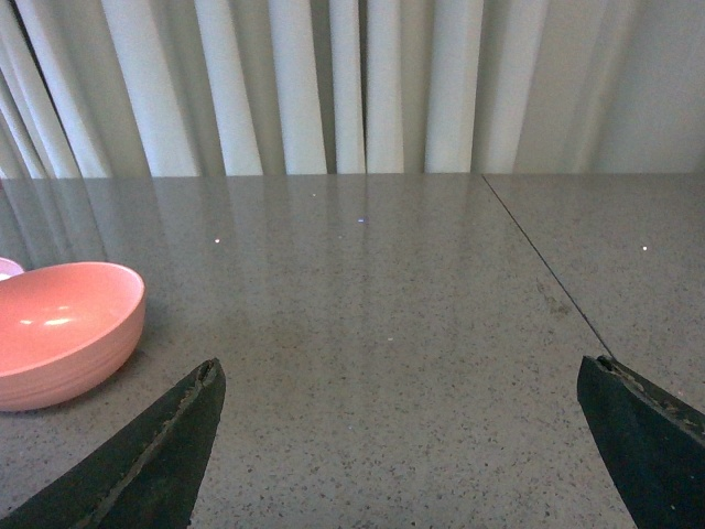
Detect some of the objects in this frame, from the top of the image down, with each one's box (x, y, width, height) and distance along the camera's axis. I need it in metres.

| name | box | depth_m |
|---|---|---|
| white curtain | [0, 0, 705, 179] | 0.672 |
| pink bowl | [0, 257, 24, 24] | 0.421 |
| pink bowl | [0, 262, 145, 149] | 0.352 |

